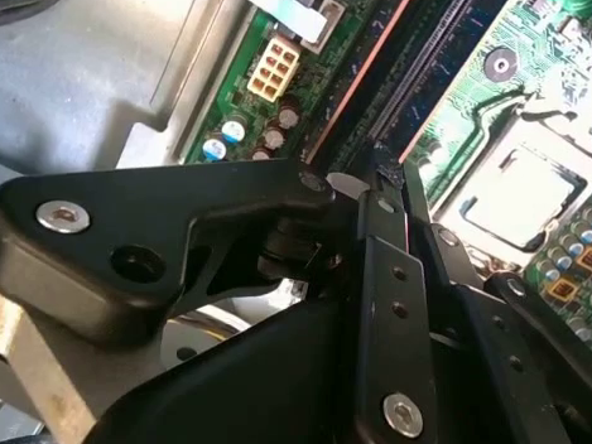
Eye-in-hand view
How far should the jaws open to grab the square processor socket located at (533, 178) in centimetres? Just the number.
5.5
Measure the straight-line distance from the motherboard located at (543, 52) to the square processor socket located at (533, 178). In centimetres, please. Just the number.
4.7
